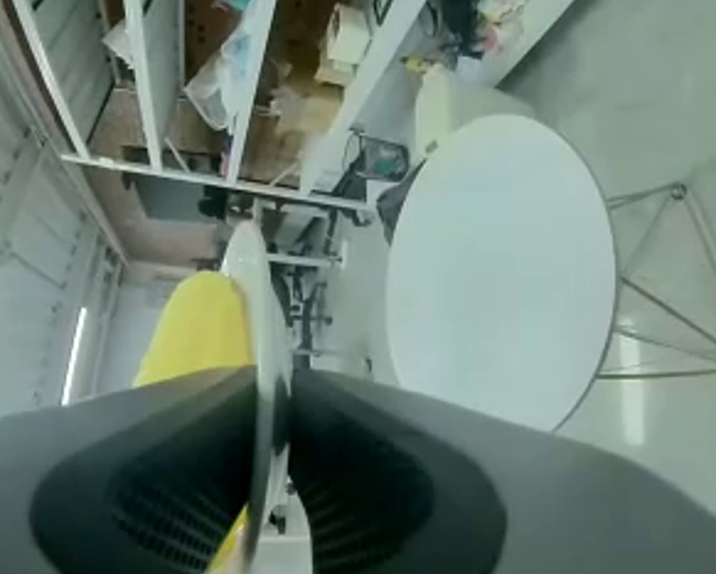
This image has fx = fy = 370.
Compare the depth of the point at x=370, y=84 and the point at x=375, y=346. Which is farther? the point at x=375, y=346
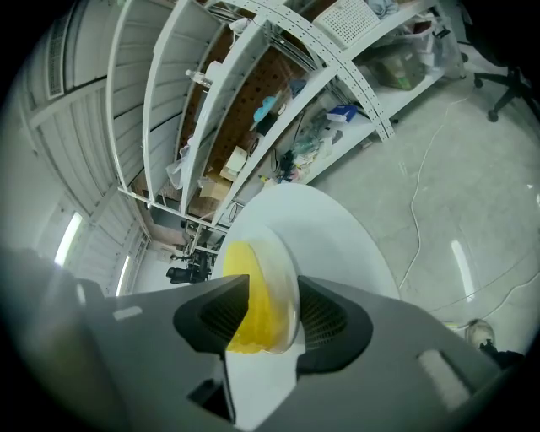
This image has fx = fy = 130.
Compare the depth of the point at x=188, y=127 and the point at x=364, y=161. Which is farther? the point at x=188, y=127
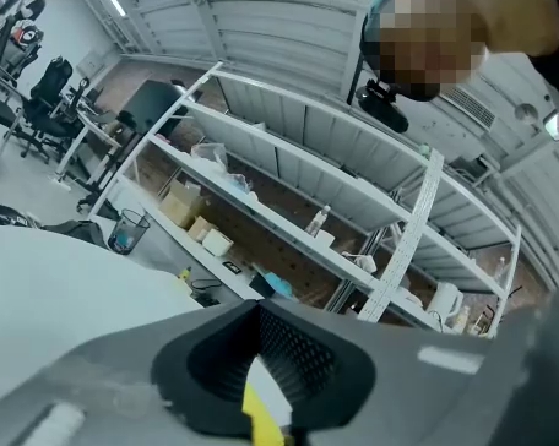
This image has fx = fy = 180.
Compare the depth of the point at x=91, y=233 and the point at x=117, y=313. Which is farther? the point at x=91, y=233
